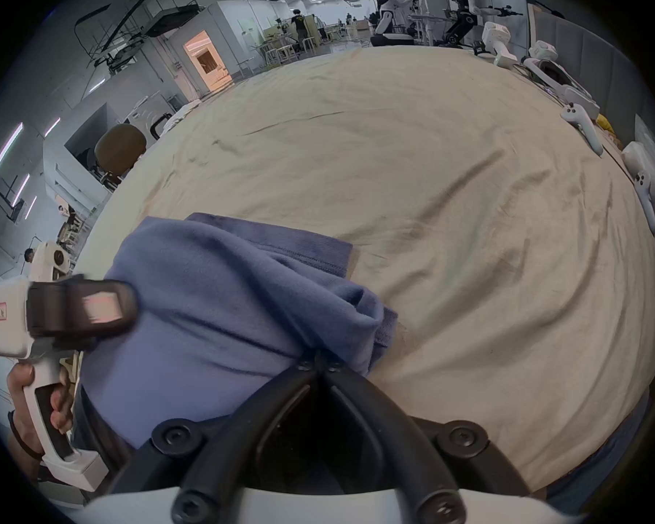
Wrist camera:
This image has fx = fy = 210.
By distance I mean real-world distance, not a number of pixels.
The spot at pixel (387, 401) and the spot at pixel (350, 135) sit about 22.1 centimeters from each other.
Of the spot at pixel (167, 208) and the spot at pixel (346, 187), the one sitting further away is the spot at pixel (167, 208).
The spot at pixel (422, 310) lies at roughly 10.4 centimeters from the camera.
